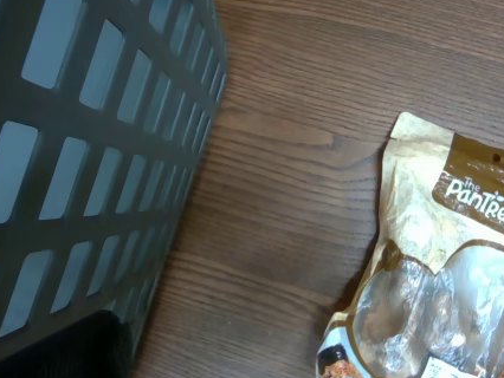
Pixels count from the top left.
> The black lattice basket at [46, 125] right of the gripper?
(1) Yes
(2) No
2
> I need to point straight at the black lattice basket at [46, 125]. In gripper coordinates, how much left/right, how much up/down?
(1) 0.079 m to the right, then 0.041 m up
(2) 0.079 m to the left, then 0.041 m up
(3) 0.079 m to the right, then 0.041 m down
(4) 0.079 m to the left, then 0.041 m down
2
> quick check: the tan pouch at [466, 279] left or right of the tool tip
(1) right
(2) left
1
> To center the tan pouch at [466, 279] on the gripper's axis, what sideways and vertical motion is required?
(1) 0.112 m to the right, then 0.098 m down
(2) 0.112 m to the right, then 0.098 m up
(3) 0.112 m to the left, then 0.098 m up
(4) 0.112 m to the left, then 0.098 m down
1
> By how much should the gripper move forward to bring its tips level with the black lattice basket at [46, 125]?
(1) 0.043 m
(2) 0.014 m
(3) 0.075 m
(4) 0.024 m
1
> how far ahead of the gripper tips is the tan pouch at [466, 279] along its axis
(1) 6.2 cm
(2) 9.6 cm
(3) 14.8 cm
3
